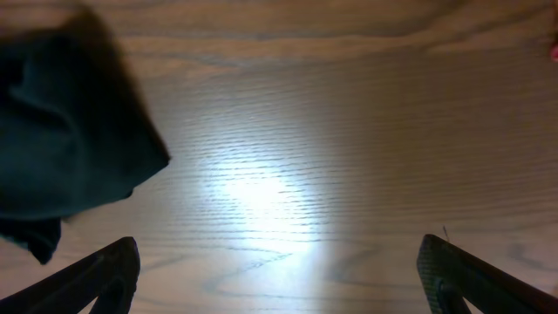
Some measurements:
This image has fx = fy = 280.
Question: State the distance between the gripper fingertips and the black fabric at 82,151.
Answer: 0.173 metres.

